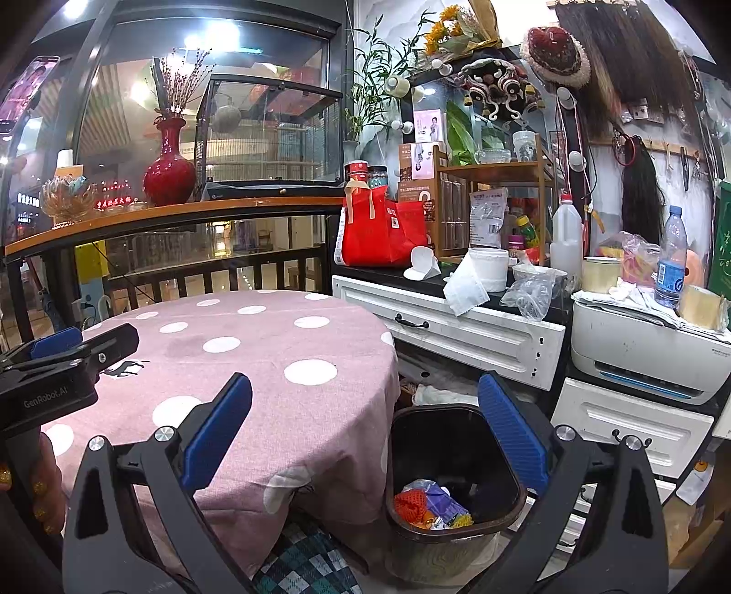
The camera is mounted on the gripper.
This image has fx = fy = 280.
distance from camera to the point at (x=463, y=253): 951mm.
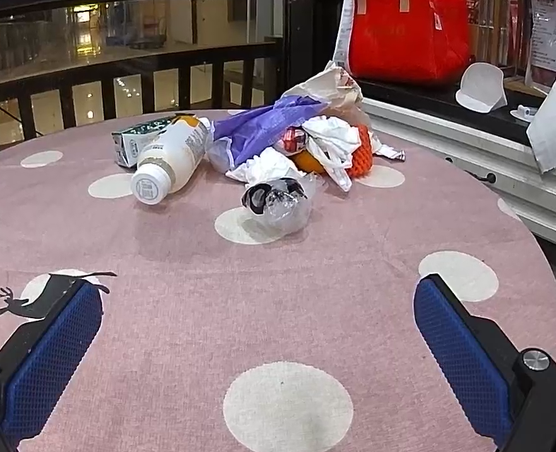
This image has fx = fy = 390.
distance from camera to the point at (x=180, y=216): 378mm.
